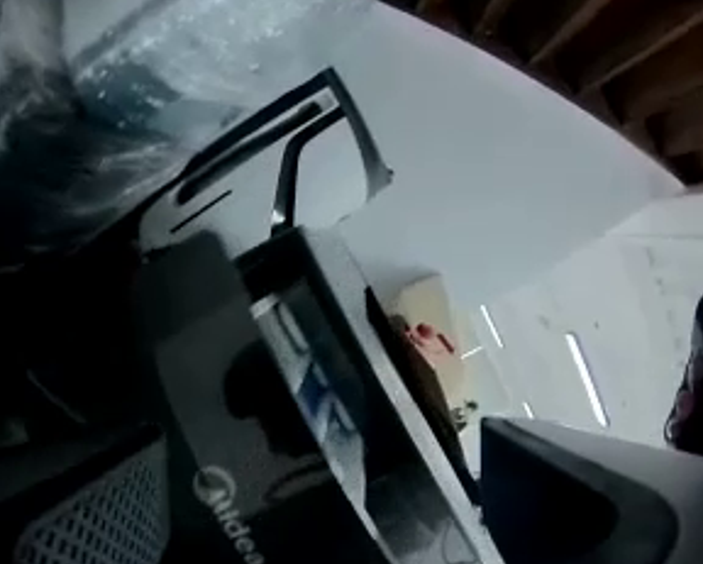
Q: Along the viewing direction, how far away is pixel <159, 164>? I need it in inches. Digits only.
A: 23.9
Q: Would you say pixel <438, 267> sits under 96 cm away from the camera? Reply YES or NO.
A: NO.
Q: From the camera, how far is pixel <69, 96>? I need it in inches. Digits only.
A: 12.7
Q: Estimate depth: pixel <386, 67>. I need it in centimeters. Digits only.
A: 152.4
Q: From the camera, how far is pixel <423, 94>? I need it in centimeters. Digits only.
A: 153.9
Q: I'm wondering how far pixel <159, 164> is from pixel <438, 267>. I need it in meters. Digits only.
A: 1.347
